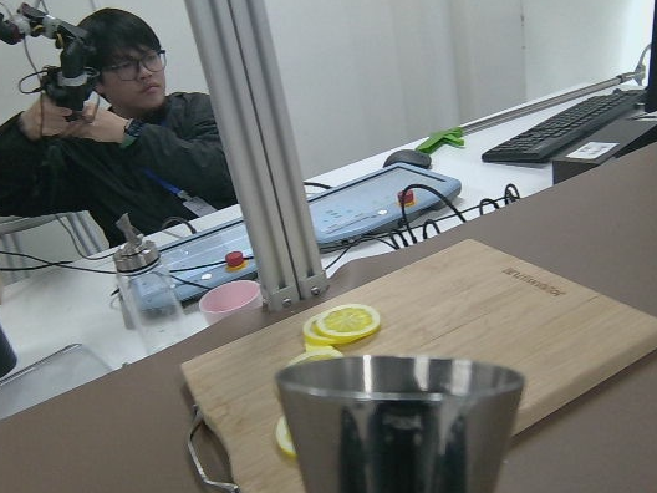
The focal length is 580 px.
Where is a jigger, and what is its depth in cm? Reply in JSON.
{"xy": [400, 438], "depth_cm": 15.5}
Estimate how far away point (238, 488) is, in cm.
38.2
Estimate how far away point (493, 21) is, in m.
2.316
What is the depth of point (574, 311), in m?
0.471
